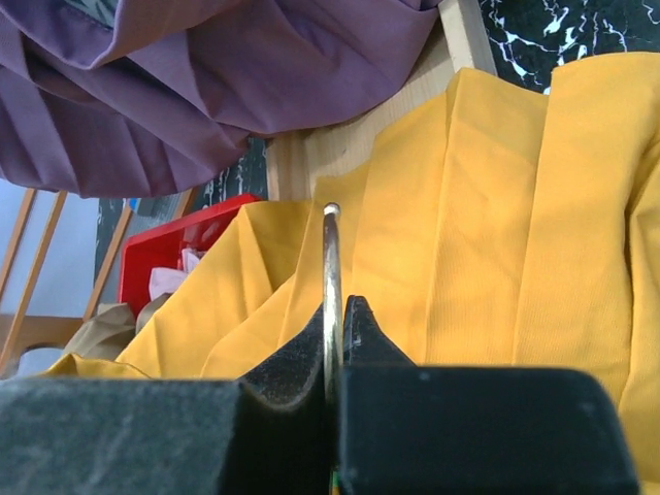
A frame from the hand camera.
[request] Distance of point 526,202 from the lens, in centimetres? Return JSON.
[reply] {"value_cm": 28.1}
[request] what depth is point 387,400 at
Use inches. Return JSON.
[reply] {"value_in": 1.3}
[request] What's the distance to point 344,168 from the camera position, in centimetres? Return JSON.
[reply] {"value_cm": 45.7}
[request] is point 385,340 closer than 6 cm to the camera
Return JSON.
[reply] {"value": false}
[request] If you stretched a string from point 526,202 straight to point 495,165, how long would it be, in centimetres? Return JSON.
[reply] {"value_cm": 3.4}
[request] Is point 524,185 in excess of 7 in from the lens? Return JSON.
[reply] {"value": true}
